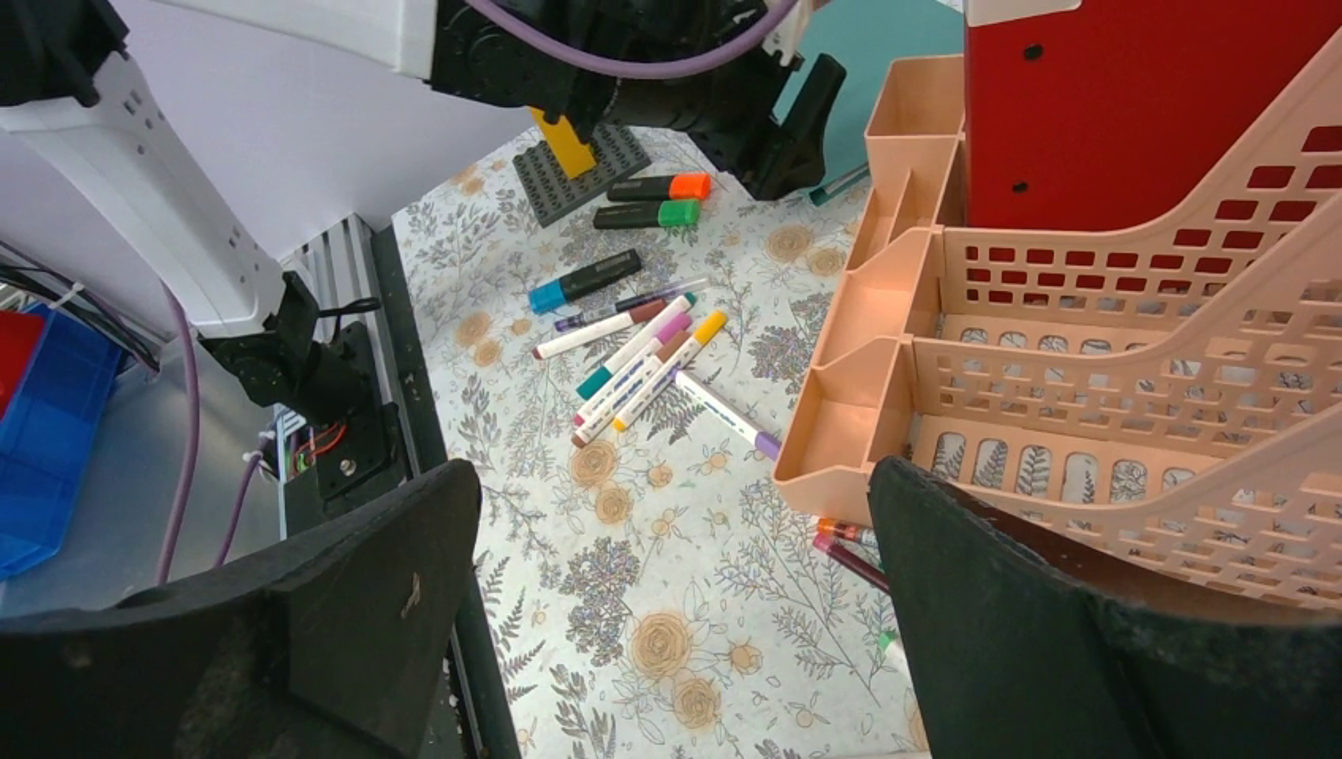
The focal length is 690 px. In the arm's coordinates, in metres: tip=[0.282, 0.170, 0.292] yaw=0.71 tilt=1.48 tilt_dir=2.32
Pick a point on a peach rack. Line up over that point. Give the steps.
Peach rack: at (1097, 356)
Where the gripper would land: (861, 700)
Offset right in the picture ≈ 0.145 m
Offset up in the picture ≈ 0.132 m
Picture right, in the arm's axes = (cos(yaw), sin(yaw)) = (cos(0.71), sin(0.71)) = (0.758, 0.652)
Picture up, in the arm's axes = (-sin(yaw), cos(yaw)) = (-0.652, 0.758)
Move = offset right × picture right + offset up × picture up = 0.145 × (0.758, 0.652) + 0.132 × (-0.652, 0.758) = (0.024, 0.195) m
Target = tip + move = (0.282, 0.170) + (0.024, 0.195) = (0.306, 0.365) m
Distance to move = √(0.024² + 0.195²) = 0.196 m
Lined up already (within 0.02 m)? 0.196 ≥ 0.02, so no
